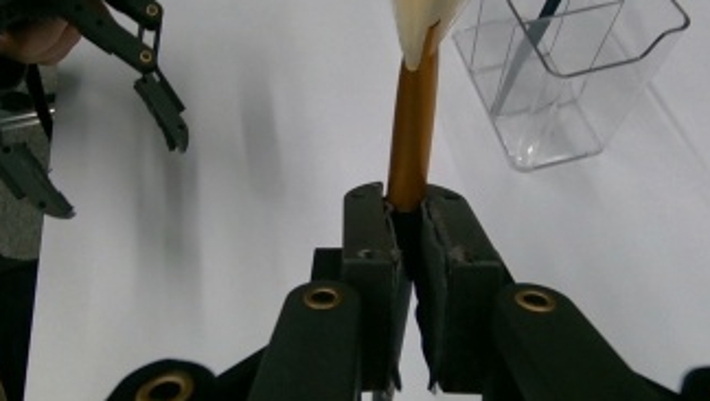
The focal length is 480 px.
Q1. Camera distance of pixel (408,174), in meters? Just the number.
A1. 0.097

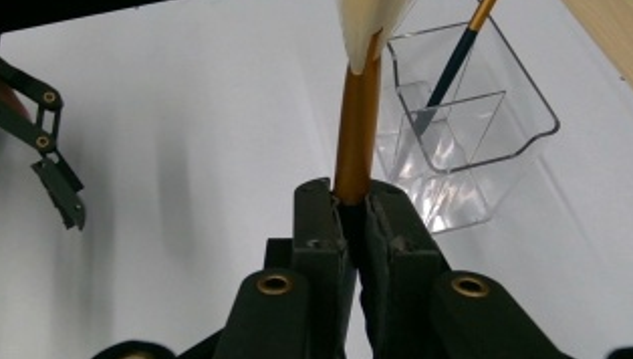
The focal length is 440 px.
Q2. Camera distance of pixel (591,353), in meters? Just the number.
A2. 0.252

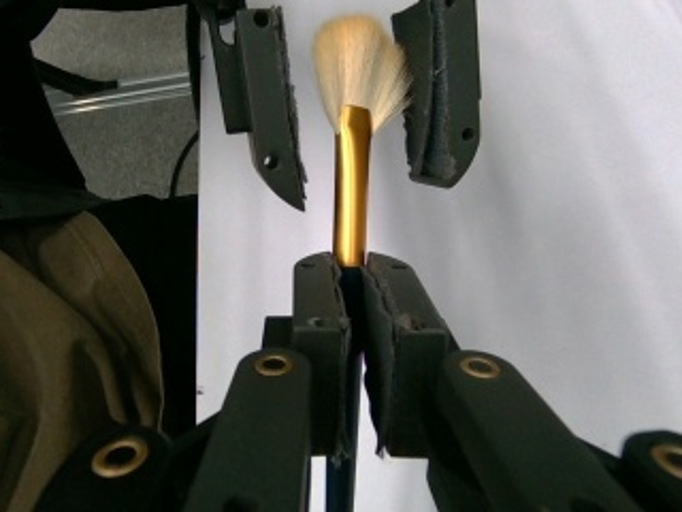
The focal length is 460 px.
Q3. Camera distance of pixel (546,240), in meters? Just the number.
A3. 0.212

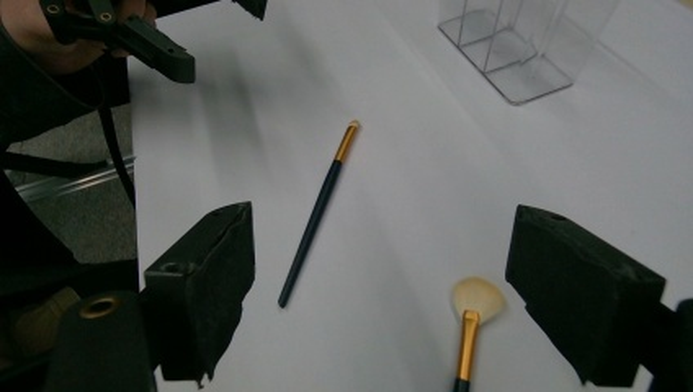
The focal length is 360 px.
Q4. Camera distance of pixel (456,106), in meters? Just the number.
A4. 0.283

